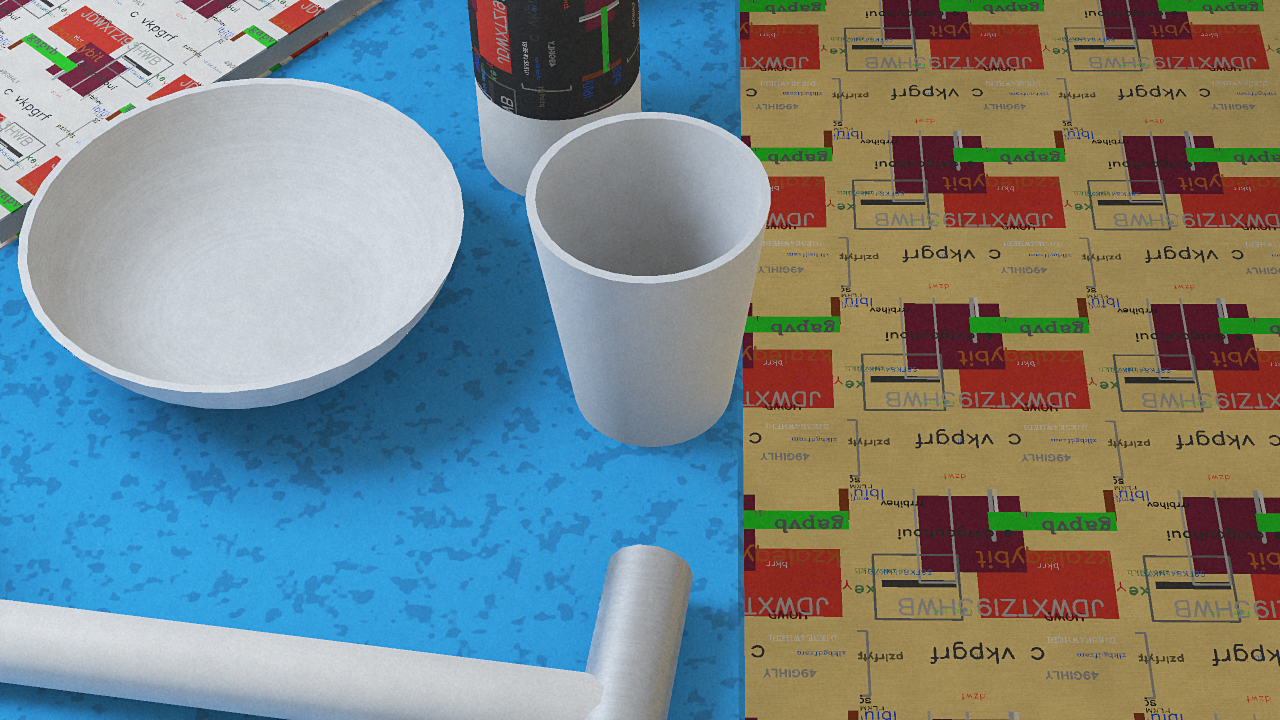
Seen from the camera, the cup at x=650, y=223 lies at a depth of 78.4 centimetres.
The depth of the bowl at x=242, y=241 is 84.5 centimetres.
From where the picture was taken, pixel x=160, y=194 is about 84.3 centimetres away.
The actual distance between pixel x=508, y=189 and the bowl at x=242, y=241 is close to 9.9 centimetres.
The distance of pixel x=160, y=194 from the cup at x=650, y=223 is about 18.5 centimetres.
